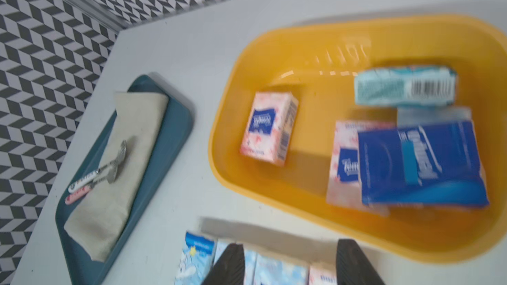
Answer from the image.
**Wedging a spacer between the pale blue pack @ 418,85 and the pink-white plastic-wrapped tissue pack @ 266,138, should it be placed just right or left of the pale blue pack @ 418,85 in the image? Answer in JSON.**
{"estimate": "left"}

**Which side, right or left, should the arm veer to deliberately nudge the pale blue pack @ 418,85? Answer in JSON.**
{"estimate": "right"}

